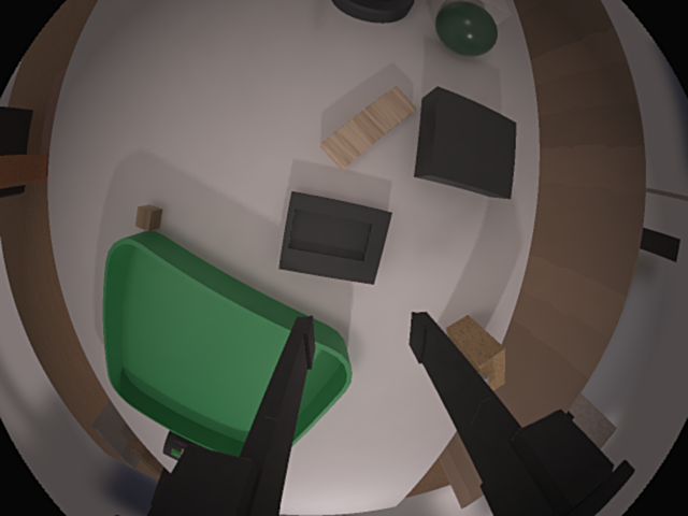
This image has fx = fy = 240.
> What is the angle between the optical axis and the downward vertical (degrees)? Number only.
17
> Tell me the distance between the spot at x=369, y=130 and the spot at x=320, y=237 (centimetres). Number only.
10.1
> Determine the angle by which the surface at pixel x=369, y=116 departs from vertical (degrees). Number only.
90
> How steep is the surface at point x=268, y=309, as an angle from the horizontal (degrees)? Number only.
90
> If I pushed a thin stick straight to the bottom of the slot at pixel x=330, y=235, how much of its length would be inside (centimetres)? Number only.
0.4
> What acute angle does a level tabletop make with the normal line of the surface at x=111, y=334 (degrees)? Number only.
2
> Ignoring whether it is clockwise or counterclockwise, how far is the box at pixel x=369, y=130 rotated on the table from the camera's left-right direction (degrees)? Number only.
42
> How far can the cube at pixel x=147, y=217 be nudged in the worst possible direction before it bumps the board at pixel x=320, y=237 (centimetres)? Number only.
13.4
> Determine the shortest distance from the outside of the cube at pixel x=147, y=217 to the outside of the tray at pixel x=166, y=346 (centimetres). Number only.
0.5
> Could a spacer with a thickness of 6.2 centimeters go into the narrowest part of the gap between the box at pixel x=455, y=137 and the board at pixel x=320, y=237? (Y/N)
N
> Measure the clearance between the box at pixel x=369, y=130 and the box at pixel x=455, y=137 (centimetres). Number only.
0.9
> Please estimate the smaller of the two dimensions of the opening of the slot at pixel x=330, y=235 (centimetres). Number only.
3.4
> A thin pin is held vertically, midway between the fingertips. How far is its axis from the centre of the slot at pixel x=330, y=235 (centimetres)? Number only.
3.7
